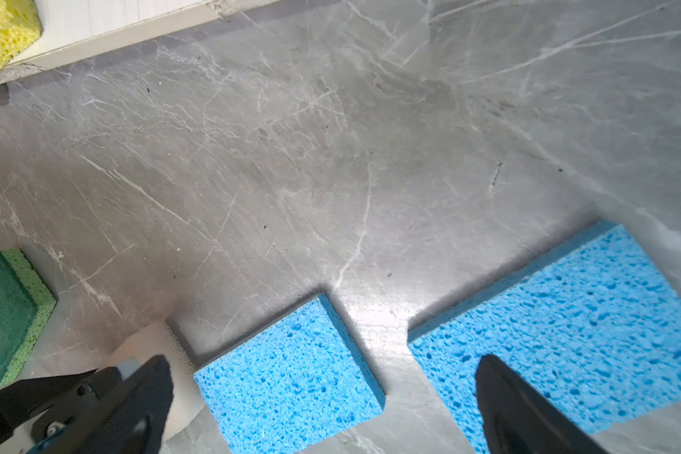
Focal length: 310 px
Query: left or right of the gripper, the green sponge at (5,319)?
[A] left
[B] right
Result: A
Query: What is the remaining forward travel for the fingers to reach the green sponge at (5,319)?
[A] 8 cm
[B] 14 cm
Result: B
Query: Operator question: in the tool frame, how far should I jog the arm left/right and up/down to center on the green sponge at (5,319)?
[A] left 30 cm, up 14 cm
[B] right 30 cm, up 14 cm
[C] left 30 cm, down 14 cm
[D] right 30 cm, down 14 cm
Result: C
